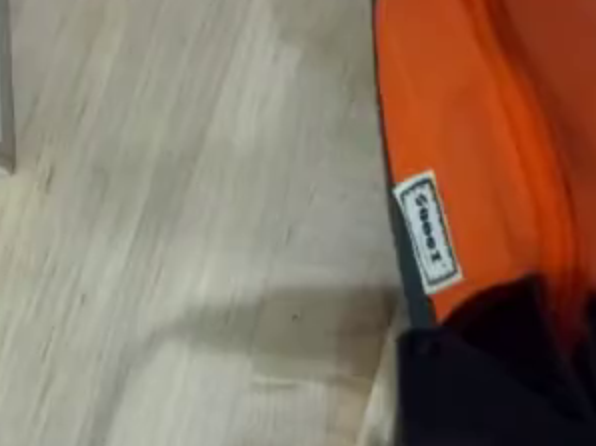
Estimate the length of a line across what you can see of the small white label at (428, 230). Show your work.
Real size: about 3.6 cm
Edge pixels: (412, 178), (446, 287)
Apparent size = sqrt((446 - 412)^2 + (287 - 178)^2) = 114 px
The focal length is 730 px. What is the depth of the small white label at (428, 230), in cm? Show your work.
Depth = focal length * real size / apparent size = 730 * 3.6 / 114 = 23.1 cm
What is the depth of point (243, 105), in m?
0.291
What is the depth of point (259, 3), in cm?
29.7
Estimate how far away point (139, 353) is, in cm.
27.8
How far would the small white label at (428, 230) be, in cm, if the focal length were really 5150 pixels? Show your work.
Depth = focal length * real size / apparent size = 5150 * 3.6 / 114 = 162.6 cm
